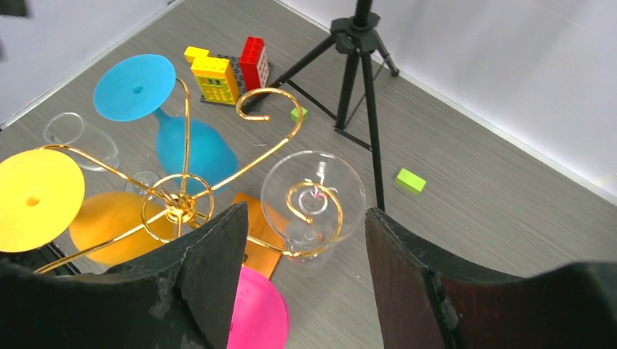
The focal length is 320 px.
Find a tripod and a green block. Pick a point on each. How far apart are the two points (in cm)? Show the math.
Tripod: pixel (354, 35), depth ≈ 39.0 cm
Green block: pixel (407, 179), depth ≈ 58.1 cm
Gap in the image plane ≈ 22.1 cm
Depth gap = 58.1 - 39.0 = 19.1 cm
Distance = √(gap in the image plane² + depth gap²) = √(22.1² + 19.1²) = 29.2 cm
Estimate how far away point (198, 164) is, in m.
0.355
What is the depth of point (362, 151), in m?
0.630
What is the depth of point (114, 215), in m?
0.309
